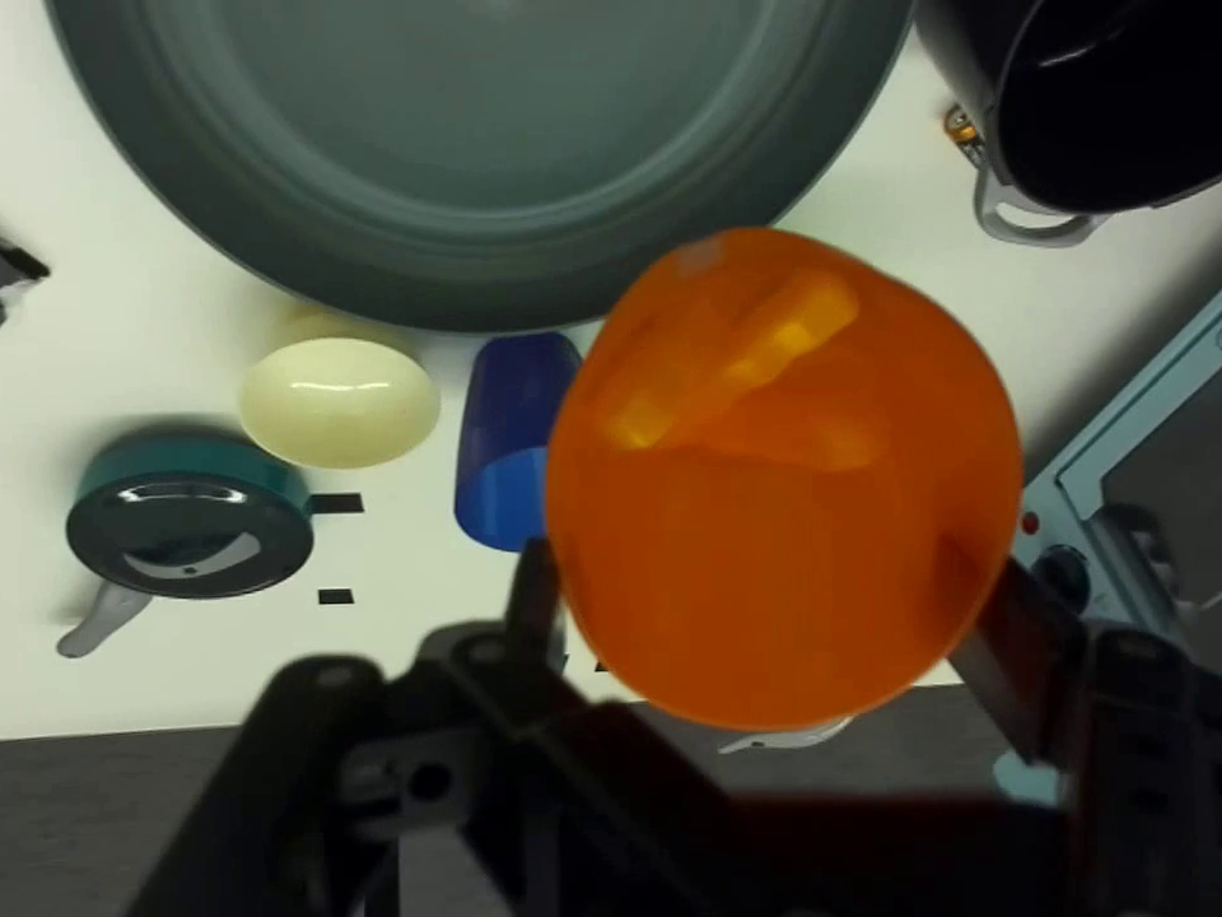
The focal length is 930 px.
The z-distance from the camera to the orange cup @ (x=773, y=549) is 16.3 cm.
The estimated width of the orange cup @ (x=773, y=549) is 7.3 cm.
